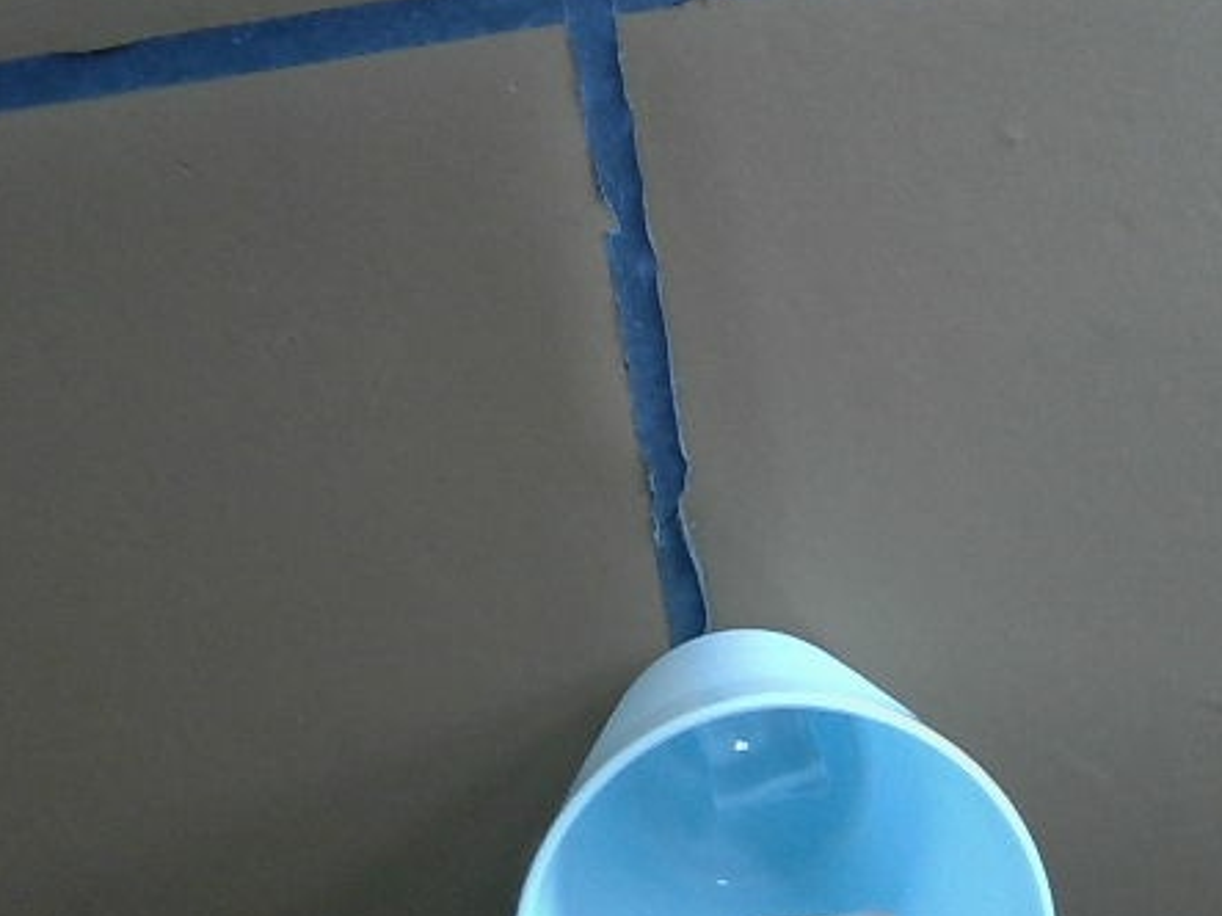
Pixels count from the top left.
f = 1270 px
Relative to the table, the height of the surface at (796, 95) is 0.0 centimetres.
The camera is 25.6 centimetres above the table.
